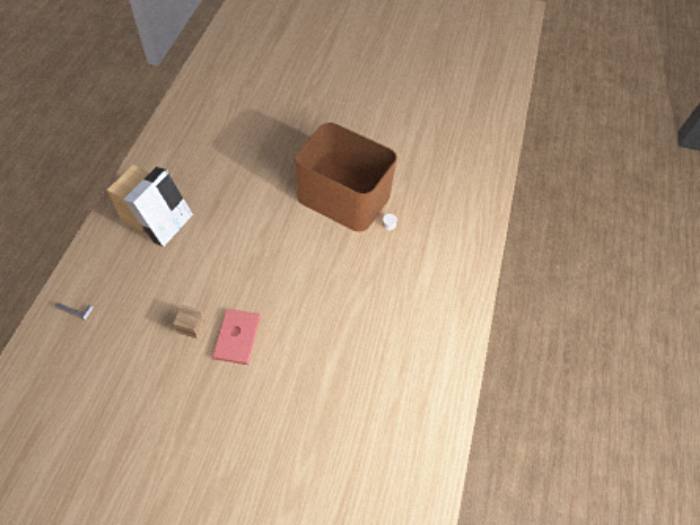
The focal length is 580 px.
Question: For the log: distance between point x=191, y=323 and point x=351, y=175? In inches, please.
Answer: 13.9 in

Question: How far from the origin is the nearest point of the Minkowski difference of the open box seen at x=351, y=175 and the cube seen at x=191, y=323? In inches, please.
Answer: 9.4 in

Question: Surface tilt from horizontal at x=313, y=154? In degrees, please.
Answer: 90°

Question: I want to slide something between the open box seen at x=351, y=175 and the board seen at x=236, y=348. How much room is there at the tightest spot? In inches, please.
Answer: 7.6 in

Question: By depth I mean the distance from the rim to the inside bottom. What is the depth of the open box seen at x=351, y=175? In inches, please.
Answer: 3.4 in

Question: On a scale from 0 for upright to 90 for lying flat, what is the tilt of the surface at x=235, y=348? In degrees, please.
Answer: 90°

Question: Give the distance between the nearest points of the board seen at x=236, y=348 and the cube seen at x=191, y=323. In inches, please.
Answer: 1.0 in

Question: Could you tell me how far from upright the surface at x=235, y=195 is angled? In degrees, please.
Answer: 90°

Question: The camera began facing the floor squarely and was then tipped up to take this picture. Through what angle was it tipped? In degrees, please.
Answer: 32°

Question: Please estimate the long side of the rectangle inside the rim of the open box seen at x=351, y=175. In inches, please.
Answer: 4.9 in

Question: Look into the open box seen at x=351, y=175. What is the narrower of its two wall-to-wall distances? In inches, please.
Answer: 3.7 in

